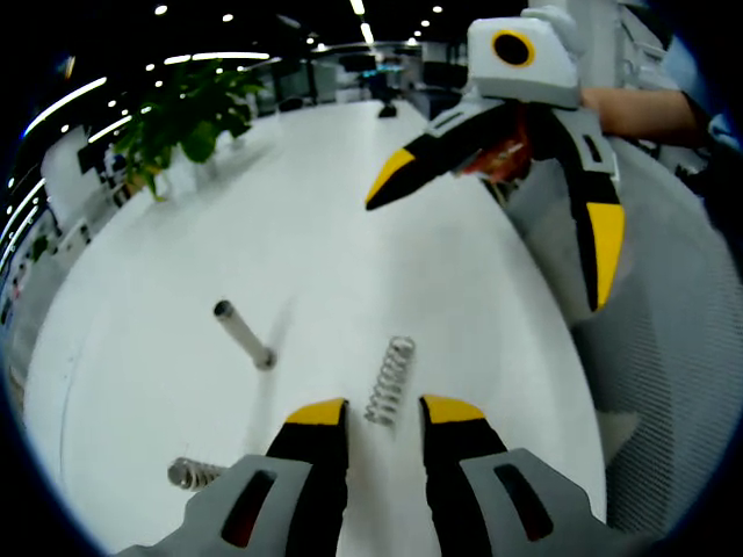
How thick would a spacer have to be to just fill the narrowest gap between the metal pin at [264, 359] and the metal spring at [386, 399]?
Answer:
6.8 centimetres
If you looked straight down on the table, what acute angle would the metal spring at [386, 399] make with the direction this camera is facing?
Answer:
23 deg
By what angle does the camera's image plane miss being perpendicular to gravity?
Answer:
44 deg
